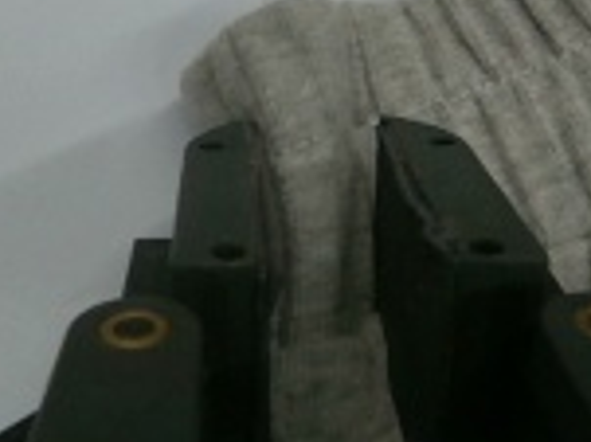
Operator: camera to the surface at (412, 37) distance pls
(A) 0.201 metres
(B) 0.109 metres
Robot: (B)
Operator: I need the actual distance from the surface at (346, 174) to the surface at (573, 52), not the on-screen one.
(A) 0.129 metres
(B) 0.069 metres
(C) 0.037 metres
Robot: (C)
Operator: The surface at (573, 52) is how far from the camera?
(A) 0.016 metres
(B) 0.111 metres
(C) 0.030 metres
(D) 0.058 metres
Robot: (B)
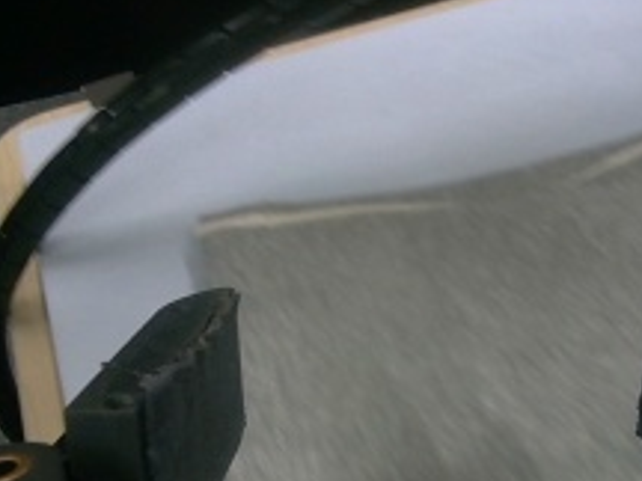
Operator: camera to the surface at (7, 283) distance pls
(A) 0.188 metres
(B) 0.108 metres
Robot: (A)
Operator: I need the actual distance from the surface at (548, 69) to the surface at (304, 87), not the on-screen one.
(A) 0.327 metres
(B) 0.211 metres
(C) 0.136 metres
(D) 0.088 metres
Robot: (D)
Operator: The surface at (444, 54) is how far from the camera?
(A) 0.398 metres
(B) 0.242 metres
(C) 0.147 metres
(D) 0.655 metres
Robot: (B)
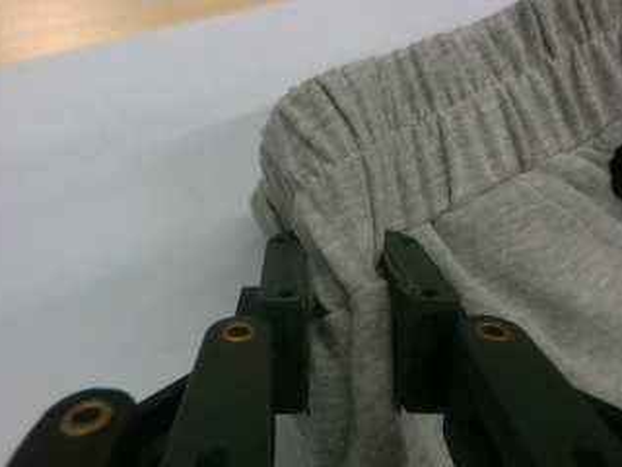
Operator: camera to the surface at (572, 94) distance pls
(A) 0.071 metres
(B) 0.132 metres
Robot: (B)
Operator: I need the actual distance from the surface at (572, 94) to the surface at (146, 351), not the on-screen one.
(A) 0.578 metres
(B) 0.295 metres
(C) 0.151 metres
(D) 0.077 metres
Robot: (C)
Operator: The surface at (195, 162) is how far from the camera?
(A) 0.406 metres
(B) 0.150 metres
(C) 0.670 metres
(D) 0.247 metres
Robot: (B)
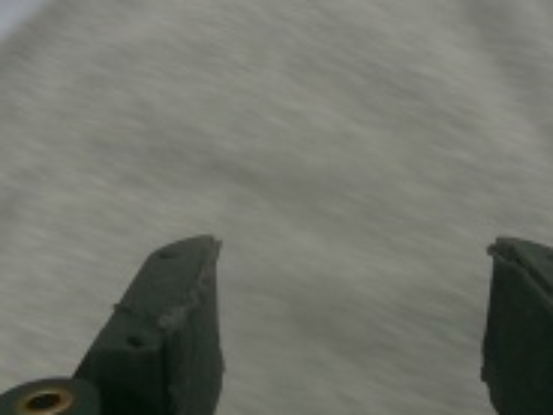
Operator: camera to the surface at (380, 242) distance pls
(A) 0.185 metres
(B) 0.105 metres
(C) 0.327 metres
Robot: (A)
Operator: I need the actual distance from the surface at (440, 284) to the surface at (431, 121), not the on-screen one.
(A) 0.092 metres
(B) 0.135 metres
(C) 0.062 metres
Robot: (C)
Operator: The surface at (494, 353) is how far from the camera?
(A) 0.345 metres
(B) 0.632 metres
(C) 0.188 metres
(D) 0.102 metres
Robot: (D)
